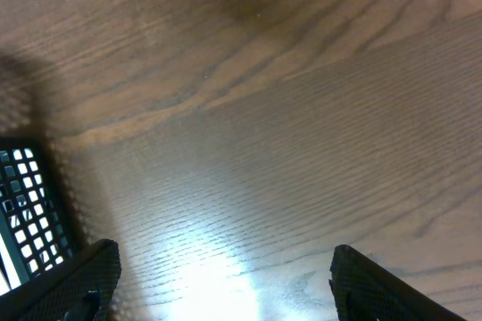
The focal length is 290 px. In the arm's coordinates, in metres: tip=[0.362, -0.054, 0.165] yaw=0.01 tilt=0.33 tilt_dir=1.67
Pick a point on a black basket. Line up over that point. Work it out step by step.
Black basket: pixel (0, 161)
Where the gripper would land: (230, 178)
Error right in the image: about -0.170 m
Error up in the image: about 0.021 m
Image right, in the arm's axes = (cos(yaw), sin(yaw)) = (cos(0.01), sin(0.01)) = (1.000, 0.010)
Image up, in the arm's axes = (-sin(yaw), cos(yaw)) = (-0.010, 1.000)
Move = error right * image right + error up * image up = -0.170 * (1.000, 0.010) + 0.021 * (-0.010, 1.000) = (-0.170, 0.019) m
Goal = tip + move = (0.362, -0.054) + (-0.170, 0.019) = (0.192, -0.035) m
Distance to move = sqrt((-0.170)^2 + 0.019^2) = 0.171 m
Lined up before the move (within 0.02 m)? 0.171 >= 0.02, so no
